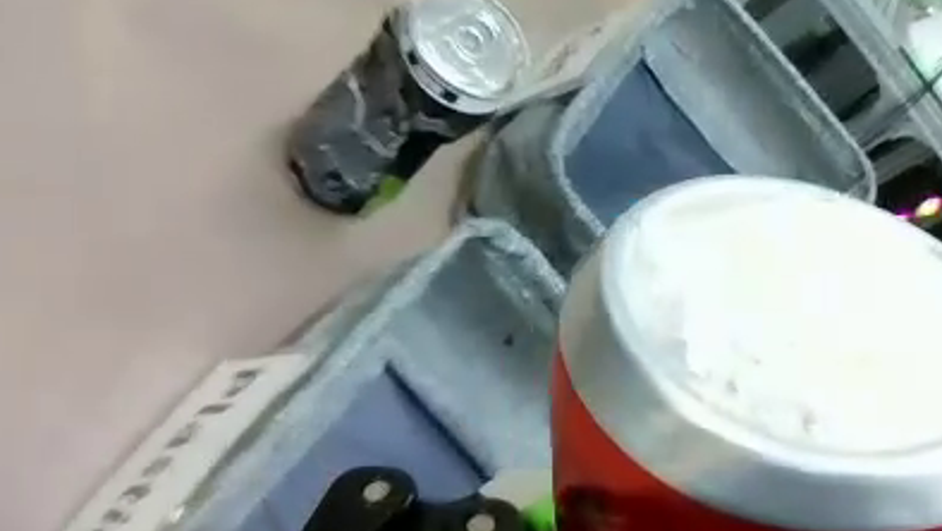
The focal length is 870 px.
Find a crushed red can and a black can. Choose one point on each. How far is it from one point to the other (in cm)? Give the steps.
Crushed red can: pixel (802, 410), depth ≈ 8.4 cm
Black can: pixel (445, 58), depth ≈ 32.8 cm
Difference across the image ≈ 9.9 cm
Depth difference = 32.8 − 8.4 = 24.4 cm
Distance = √(difference across the image² + depth difference²) = √(9.9² + 24.4²) = 26.3 cm
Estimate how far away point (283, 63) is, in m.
0.433
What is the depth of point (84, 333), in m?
0.304
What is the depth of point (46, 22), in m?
0.348
